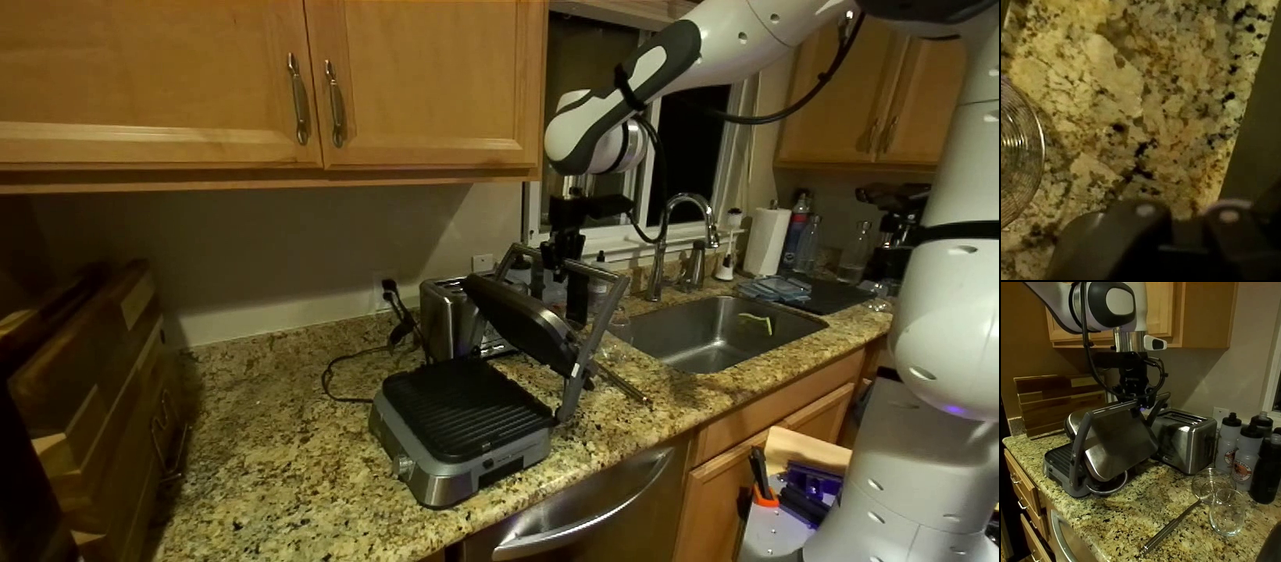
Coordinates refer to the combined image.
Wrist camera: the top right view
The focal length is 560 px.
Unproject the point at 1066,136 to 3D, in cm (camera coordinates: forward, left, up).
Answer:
(48.0, 6.1, 0.3)

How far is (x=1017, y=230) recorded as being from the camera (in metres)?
0.528

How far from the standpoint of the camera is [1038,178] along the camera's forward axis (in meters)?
0.497

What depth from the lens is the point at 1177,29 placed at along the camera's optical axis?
1.413ft

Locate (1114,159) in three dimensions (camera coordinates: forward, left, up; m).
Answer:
(0.484, 0.022, -0.016)

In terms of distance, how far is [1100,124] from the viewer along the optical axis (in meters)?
0.472

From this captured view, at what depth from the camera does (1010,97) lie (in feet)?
1.543

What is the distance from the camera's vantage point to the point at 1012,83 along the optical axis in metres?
0.467

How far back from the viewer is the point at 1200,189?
0.486 meters

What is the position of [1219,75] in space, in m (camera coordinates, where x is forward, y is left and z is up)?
(0.441, -0.063, 0.051)

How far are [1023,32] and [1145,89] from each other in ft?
0.338

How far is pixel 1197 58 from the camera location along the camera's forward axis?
17.23 inches

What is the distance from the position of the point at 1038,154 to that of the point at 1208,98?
0.152m

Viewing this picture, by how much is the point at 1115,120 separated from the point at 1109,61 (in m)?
0.049

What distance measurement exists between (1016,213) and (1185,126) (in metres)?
0.173

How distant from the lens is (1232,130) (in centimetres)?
46.0

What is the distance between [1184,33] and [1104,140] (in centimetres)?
11.4
